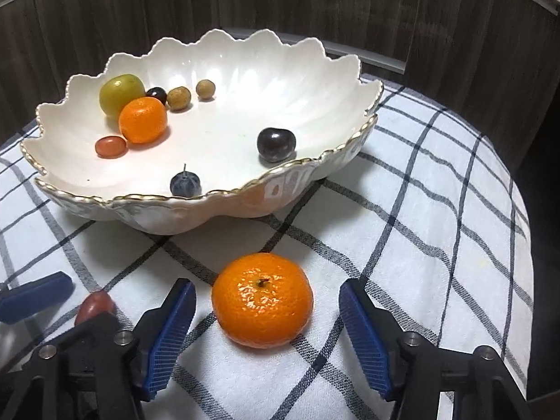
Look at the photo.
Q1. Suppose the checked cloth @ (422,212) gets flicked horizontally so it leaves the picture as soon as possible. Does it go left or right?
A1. Right.

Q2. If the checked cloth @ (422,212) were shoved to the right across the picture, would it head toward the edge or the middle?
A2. The edge.

